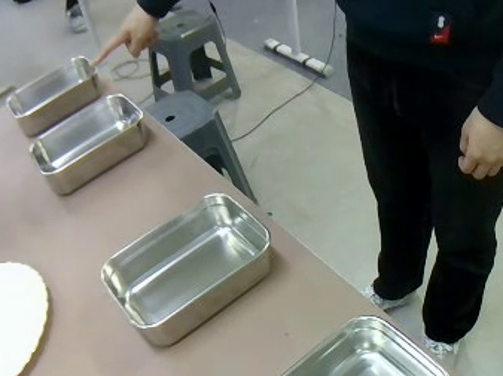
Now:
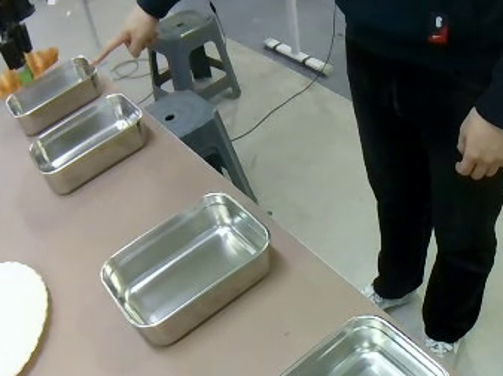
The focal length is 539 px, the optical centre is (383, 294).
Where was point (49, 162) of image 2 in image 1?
[50, 163]
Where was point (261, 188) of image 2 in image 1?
[261, 188]
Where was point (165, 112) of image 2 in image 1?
[166, 112]
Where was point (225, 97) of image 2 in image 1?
[225, 97]
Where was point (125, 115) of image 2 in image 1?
[126, 115]
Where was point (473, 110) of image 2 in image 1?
[476, 110]
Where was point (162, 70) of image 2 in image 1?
[163, 71]
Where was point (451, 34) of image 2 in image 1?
[453, 34]
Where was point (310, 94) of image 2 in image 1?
[310, 95]
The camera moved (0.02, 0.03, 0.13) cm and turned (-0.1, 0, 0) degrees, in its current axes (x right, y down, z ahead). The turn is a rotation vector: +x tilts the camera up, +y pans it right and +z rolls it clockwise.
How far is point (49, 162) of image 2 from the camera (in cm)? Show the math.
In image 1: (50, 163)
Lens distortion: too large to triangulate
Estimated depth: about 75.9 cm
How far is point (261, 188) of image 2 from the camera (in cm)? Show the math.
In image 1: (261, 188)
Lens distortion: small
With the camera's turn undone = (261, 188) rotated by (0.1, 0, 0) degrees = (261, 187)
Disparity in y = 187 - 188 = -1 px, too small to triangulate
Estimated depth: about 202.3 cm
